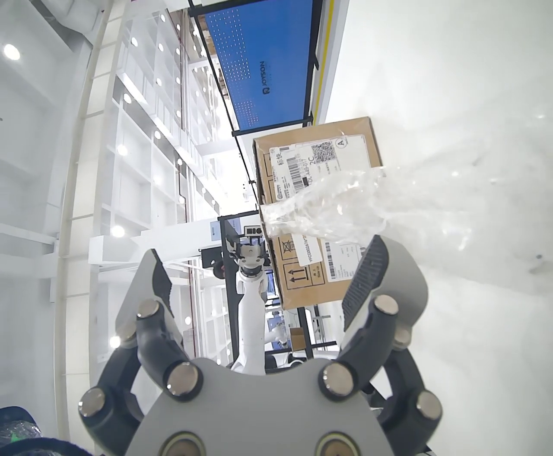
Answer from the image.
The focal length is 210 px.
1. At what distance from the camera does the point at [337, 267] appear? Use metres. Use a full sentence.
In camera coordinates, the point at [337, 267] has a depth of 0.260 metres.
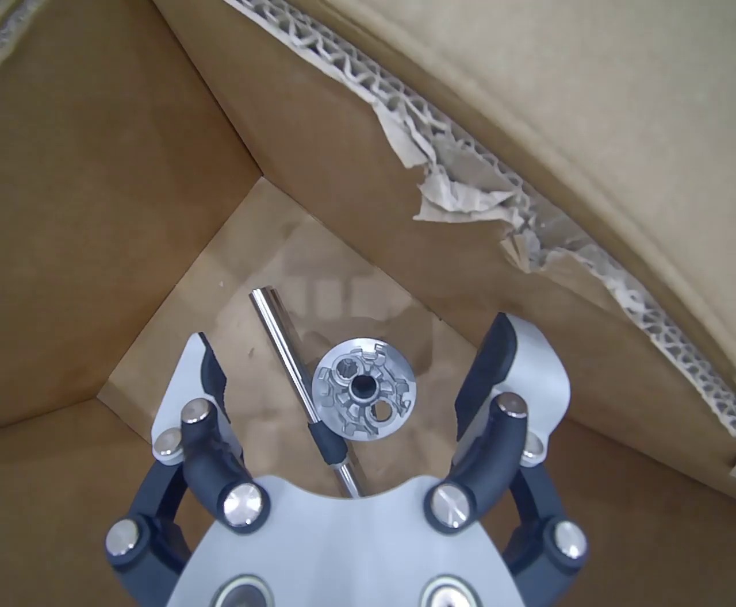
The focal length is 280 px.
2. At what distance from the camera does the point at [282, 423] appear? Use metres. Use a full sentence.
In camera coordinates, the point at [282, 423] has a depth of 0.208 metres.
